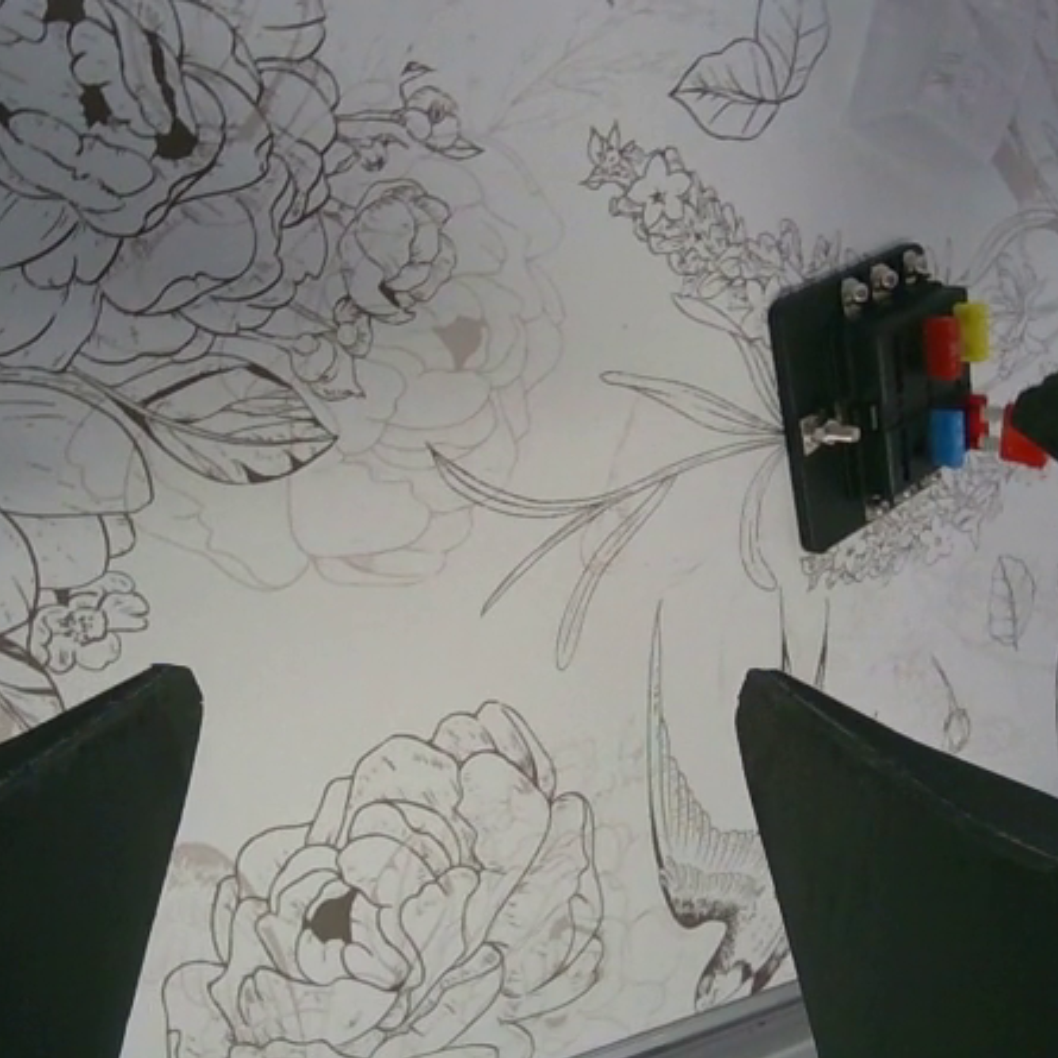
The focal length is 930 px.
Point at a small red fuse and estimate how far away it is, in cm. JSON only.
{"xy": [942, 331], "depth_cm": 28.4}
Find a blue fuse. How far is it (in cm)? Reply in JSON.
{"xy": [947, 422], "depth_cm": 29.6}
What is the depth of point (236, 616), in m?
0.21
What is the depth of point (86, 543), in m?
0.19
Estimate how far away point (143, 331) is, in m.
0.19
